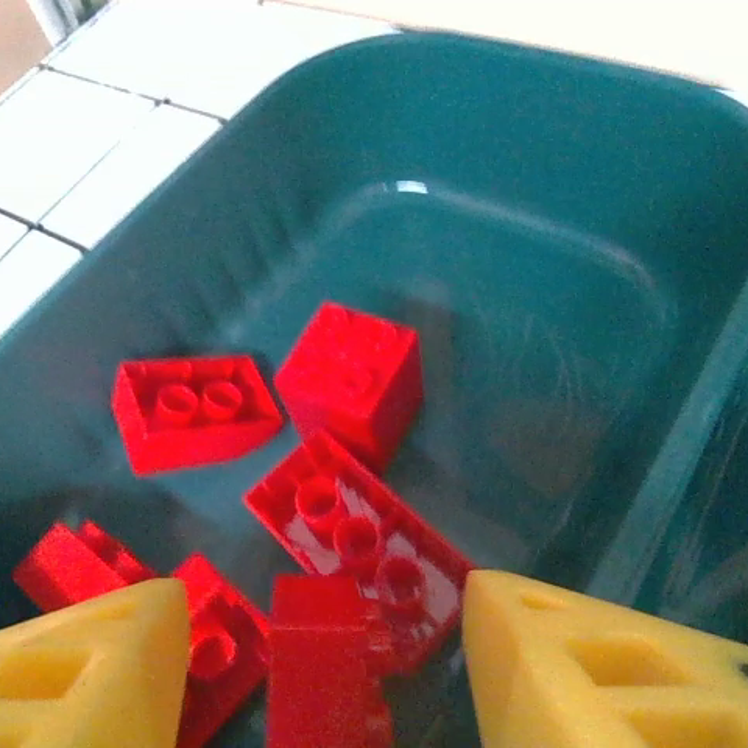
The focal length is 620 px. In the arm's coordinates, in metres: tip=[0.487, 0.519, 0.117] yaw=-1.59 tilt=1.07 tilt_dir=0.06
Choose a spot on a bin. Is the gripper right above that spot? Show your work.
Bin: pixel (497, 172)
Where the gripper would land: (364, 672)
Gap right in the picture ≈ 0.061 m
Gap up in the picture ≈ 0.167 m
Picture right, in the arm's axes = (cos(yaw), sin(yaw)) = (cos(-1.59), sin(-1.59)) = (-0.019, -1.000)
Picture up, in the arm's axes = (-sin(yaw), cos(yaw)) = (1.000, -0.019)
Move = gap right × picture right + gap up × picture up = 0.061 × (-0.019, -1.000) + 0.167 × (1.000, -0.019) = (0.166, -0.064) m
Goal = tip + move = (0.487, 0.519) + (0.166, -0.064) = (0.653, 0.455) m
Length of the move = √(0.166² + (-0.064)²) = 0.178 m
Lined up (within 0.02 m)? 0.178 ≥ 0.02, so no
